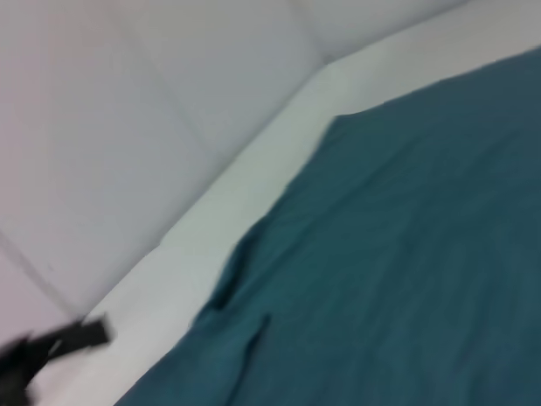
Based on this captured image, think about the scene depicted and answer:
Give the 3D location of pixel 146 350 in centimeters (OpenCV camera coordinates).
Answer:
(-14.2, 16.8, 61.0)

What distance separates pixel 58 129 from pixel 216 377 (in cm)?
53.2

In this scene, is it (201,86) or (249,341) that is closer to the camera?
(249,341)

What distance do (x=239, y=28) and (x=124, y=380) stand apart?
2.376 feet

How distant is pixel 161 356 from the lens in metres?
0.576

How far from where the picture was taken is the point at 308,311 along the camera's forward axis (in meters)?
0.466

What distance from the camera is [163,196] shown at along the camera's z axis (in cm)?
94.5

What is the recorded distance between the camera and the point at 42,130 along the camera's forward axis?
81.7 centimetres

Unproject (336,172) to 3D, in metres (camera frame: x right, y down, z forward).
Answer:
(0.084, -0.039, 0.677)

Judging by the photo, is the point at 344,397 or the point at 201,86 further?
the point at 201,86

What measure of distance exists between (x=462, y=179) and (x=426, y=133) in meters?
0.138

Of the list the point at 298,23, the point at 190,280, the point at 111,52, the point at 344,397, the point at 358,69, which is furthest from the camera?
the point at 298,23

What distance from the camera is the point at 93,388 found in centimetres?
61.6

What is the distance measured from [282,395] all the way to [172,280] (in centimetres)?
36.0

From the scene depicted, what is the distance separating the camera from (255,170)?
0.900 metres

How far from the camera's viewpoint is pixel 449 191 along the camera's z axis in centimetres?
48.7

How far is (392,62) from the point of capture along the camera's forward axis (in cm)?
91.2
